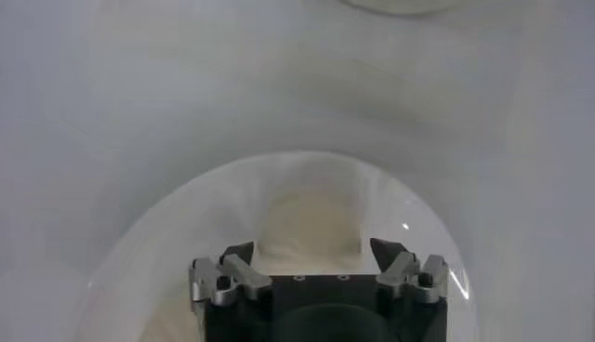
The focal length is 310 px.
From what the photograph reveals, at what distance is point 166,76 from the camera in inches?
8.98

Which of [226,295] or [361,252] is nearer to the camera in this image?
[226,295]

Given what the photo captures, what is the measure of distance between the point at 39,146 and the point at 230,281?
17.1cm

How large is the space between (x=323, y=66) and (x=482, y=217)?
0.209 meters

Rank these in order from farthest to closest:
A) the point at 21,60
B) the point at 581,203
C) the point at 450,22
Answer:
the point at 581,203 → the point at 450,22 → the point at 21,60

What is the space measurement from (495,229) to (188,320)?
290mm

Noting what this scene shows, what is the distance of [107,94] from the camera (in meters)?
0.219

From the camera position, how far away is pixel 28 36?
0.207 metres

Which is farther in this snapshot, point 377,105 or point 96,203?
point 377,105

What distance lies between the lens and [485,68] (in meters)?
0.296

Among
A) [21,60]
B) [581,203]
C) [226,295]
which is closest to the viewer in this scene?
[226,295]

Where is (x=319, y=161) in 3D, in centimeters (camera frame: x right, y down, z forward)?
(1.4, -1.0, 23.4)

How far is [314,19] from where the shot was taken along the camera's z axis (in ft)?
0.835

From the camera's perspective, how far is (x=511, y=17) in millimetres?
302

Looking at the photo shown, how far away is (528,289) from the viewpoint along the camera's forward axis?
31.3 cm

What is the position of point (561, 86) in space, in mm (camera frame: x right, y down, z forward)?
(272, -91, 318)

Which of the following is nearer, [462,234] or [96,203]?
[96,203]

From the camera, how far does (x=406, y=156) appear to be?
27.7 centimetres

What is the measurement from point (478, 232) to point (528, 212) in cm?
6.4

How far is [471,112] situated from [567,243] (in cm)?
18.1

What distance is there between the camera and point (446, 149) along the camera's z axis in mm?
287

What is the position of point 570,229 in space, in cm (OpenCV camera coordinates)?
(28.6, 5.8, 32.4)

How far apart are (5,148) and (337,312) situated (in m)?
0.238
